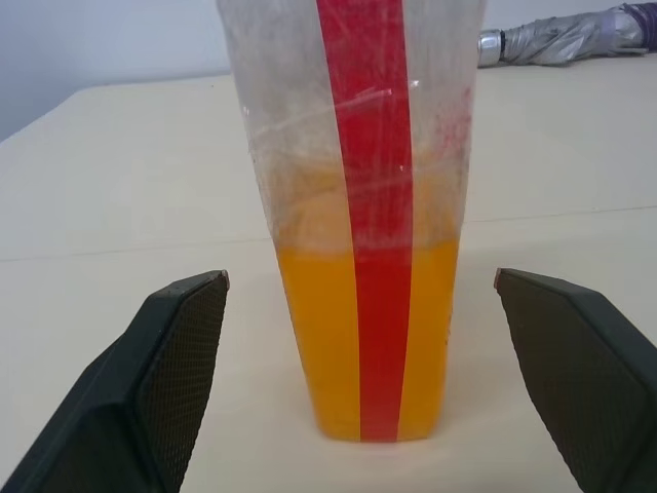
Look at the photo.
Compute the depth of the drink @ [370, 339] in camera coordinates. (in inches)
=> 4.1 inches.
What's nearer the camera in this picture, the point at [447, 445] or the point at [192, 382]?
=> The point at [192, 382].
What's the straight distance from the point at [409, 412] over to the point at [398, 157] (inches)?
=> 3.2 inches.
